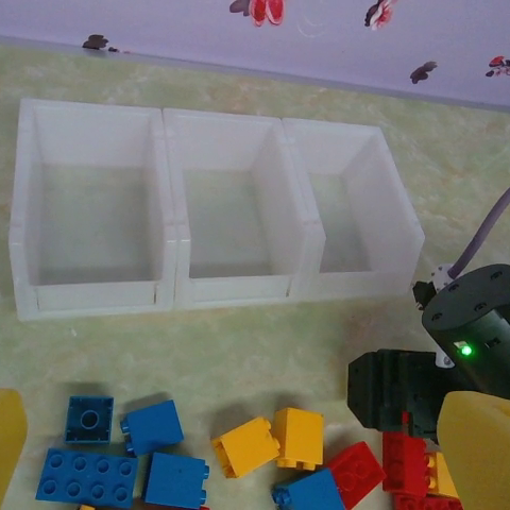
You point straight at the yellow brick near x=245, y=446 after moving 1 cm to the right and 21 cm down.
Measured along the approach axis, the fingertips are short of the yellow brick near x=245, y=446 by 14 cm.
With respect to the fingers, the blue lego near x=175, y=478 is located on the left.
Measured from the fingertips in the gripper frame, the blue brick near x=75, y=477 lies 11 cm to the left, 20 cm down and 11 cm forward.
Only counting the approach direction, the blue lego near x=175, y=478 is forward of the fingertip plane by 11 cm.
